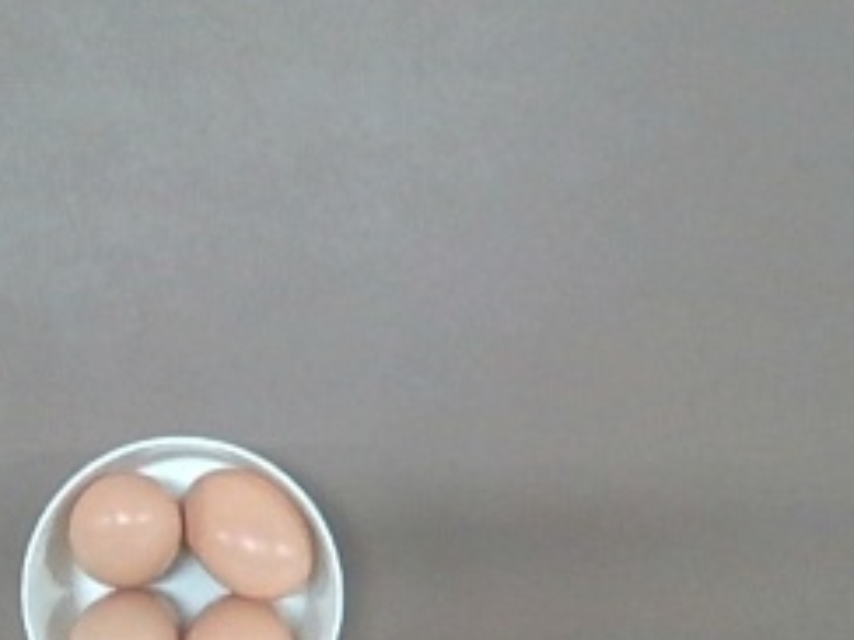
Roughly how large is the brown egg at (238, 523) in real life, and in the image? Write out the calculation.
Actual size: about 5.5 cm
Opposite edges: (196, 481), (300, 585)
Apparent size = sqrt((300 - 196)^2 + (585 - 481)^2) = 147 px
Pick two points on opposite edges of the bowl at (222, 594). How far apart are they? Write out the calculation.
Actual size: about 12.0 cm
Opposite edges: (22, 594), (341, 594)
Apparent size = 341 - 22 = 319 px
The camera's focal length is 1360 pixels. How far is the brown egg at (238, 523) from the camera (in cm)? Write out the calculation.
Distance from the camera = focal length * actual size / apparent size = 1360 * 5.5 / 147 = 50.9 cm
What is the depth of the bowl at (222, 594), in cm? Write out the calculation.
Distance from the camera = focal length * actual size / apparent size = 1360 * 12.0 / 319 = 51.2 cm
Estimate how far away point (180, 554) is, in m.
0.54
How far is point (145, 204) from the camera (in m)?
0.53
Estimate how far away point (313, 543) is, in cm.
51.2
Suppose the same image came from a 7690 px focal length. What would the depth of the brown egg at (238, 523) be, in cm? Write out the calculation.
Distance from the camera = focal length * actual size / apparent size = 7690 * 5.5 / 147 = 287.7 cm
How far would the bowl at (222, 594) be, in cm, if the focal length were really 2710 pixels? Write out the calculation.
Distance from the camera = focal length * actual size / apparent size = 2710 * 12.0 / 319 = 101.9 cm
